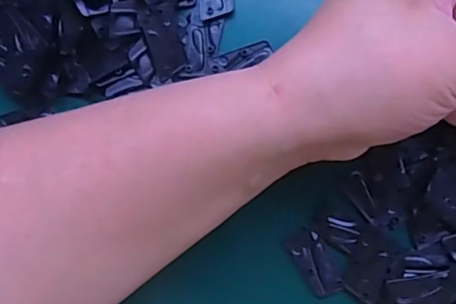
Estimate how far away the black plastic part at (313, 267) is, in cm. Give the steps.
Endpoints: (297, 231), (333, 295)
Physical size ≈ 3.5 cm
Size in pixels = √((333 - 297)² + (295 - 231)²) = 73 px
Focal length ≈ 560 px
Distance from the camera = focal length × physical size / size in pixels = 560 × 3.5 / 73 = 26.8 cm
